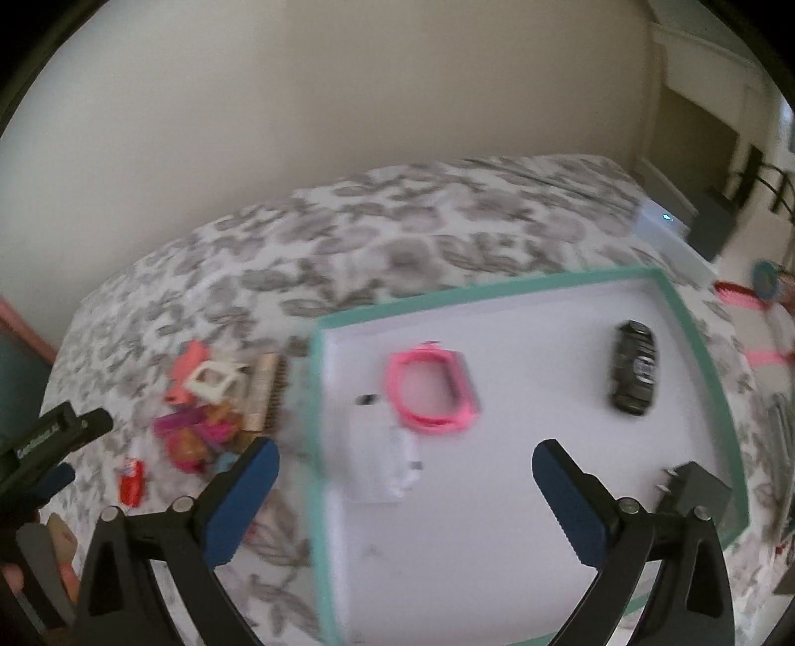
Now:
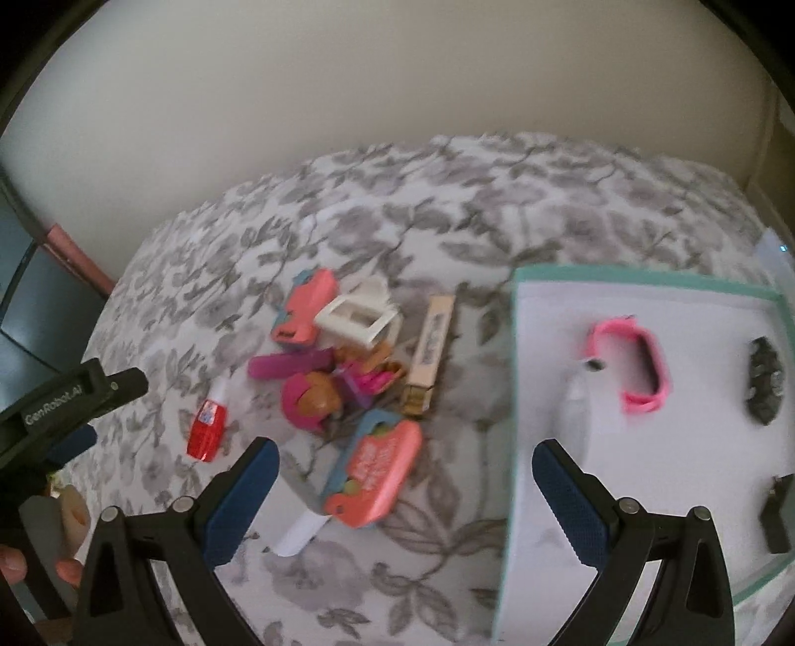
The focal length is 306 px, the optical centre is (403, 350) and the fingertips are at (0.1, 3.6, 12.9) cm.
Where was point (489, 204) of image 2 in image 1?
[323, 256]
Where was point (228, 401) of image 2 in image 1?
[144, 457]
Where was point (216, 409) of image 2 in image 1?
[136, 464]
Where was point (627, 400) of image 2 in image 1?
[422, 423]
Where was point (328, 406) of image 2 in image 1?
[195, 453]
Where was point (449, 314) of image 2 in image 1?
[272, 369]
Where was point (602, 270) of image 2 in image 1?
[408, 301]
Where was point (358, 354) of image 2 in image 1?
[211, 410]
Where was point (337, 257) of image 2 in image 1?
[208, 326]
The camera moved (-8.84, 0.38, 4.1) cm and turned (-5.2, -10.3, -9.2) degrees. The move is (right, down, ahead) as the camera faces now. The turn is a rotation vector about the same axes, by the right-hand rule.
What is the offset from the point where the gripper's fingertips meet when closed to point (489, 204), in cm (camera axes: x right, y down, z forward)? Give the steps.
Match in image 1: (323, 256)
Lens distortion: too large to triangulate
Depth by eye ≈ 24.4 cm
Right of the camera ≈ 7.7 cm
Down from the camera ≈ -13.0 cm
From the fingertips = (right, down, depth) - fingertips = (7.7, -13.0, 24.4) - (0.1, 3.6, 12.9) = (7.6, -16.6, 11.5) cm
Would the fingertips close on that exact spot? no
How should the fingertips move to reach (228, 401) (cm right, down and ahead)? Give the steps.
Match in image 1: (144, 457)
Lens distortion: too large to triangulate
Depth by eye ≈ 23.4 cm
Right of the camera ≈ -15.3 cm
Down from the camera ≈ 4.5 cm
From the fingertips = (right, down, depth) - fingertips = (-15.3, 4.5, 23.4) - (0.1, 3.6, 12.9) = (-15.4, 0.9, 10.5) cm
Would the fingertips close on that exact spot? no
